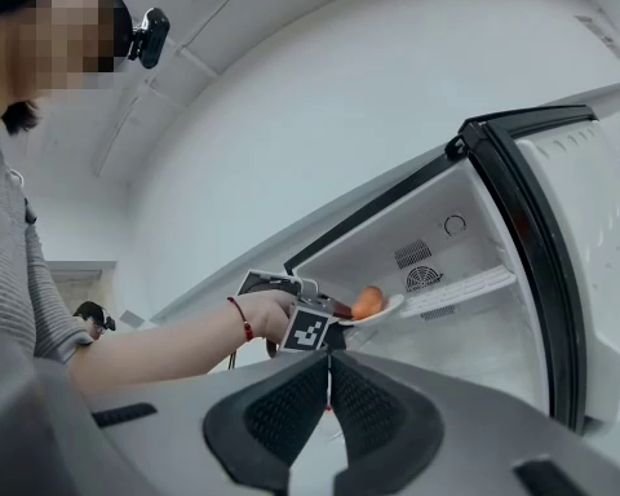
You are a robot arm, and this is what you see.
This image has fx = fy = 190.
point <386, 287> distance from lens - 50 centimetres
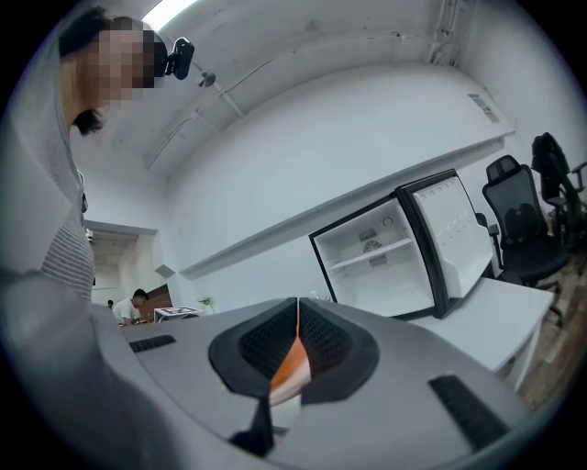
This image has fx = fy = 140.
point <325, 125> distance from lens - 110 centimetres
